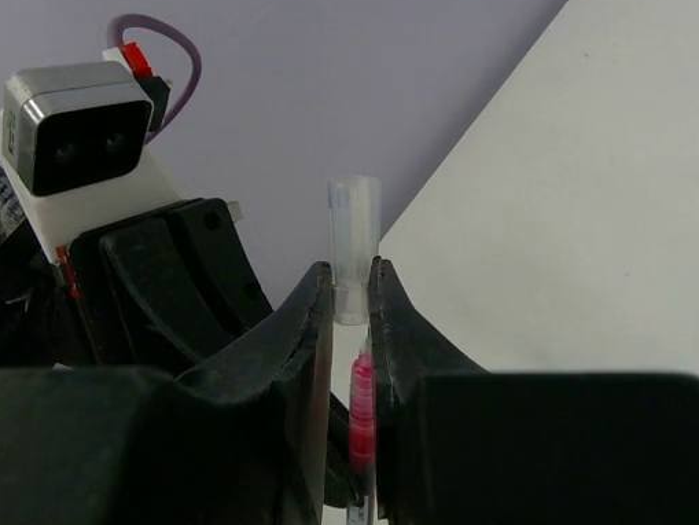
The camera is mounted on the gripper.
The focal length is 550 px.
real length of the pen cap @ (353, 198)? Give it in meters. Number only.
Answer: 0.039
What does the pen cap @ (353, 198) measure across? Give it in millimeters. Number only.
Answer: 12
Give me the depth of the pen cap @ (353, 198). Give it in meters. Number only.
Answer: 0.142
